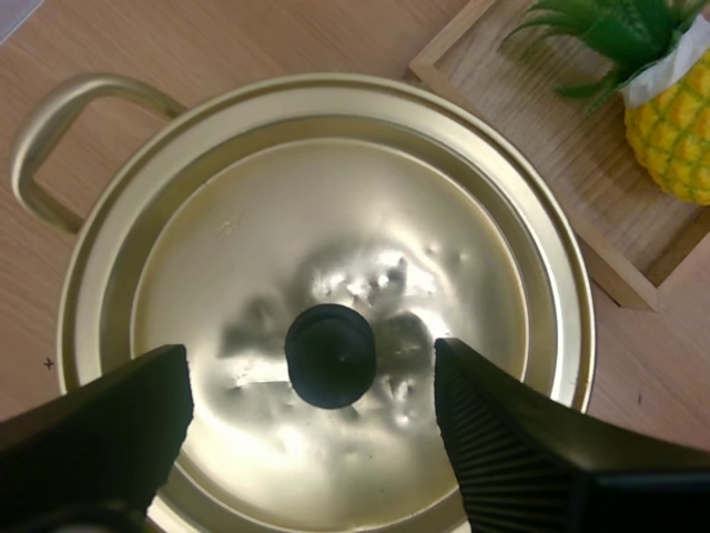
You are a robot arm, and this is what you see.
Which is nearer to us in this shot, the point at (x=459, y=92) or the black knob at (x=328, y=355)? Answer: black knob at (x=328, y=355)
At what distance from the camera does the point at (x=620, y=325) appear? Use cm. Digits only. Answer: 21.8
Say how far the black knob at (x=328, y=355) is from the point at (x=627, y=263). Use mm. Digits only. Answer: 155
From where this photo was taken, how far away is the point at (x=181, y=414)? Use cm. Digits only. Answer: 11.3
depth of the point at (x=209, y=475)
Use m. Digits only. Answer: 0.135
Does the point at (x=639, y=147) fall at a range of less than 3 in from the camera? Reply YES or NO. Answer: NO.
